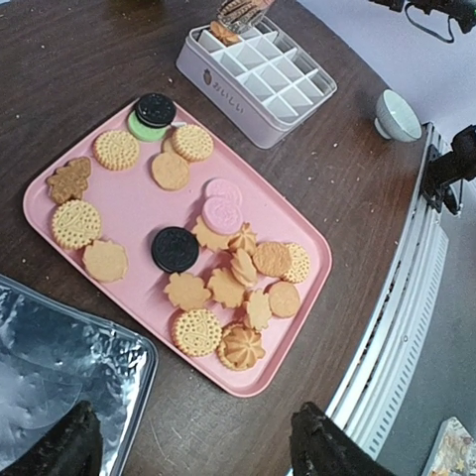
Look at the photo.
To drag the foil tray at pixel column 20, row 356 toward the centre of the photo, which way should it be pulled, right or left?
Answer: Right.
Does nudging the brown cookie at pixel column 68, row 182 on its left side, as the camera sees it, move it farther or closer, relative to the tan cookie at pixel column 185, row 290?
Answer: Closer.
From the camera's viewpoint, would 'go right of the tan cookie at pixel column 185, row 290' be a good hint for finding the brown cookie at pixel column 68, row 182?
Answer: No.
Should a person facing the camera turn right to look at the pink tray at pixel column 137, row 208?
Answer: Yes.
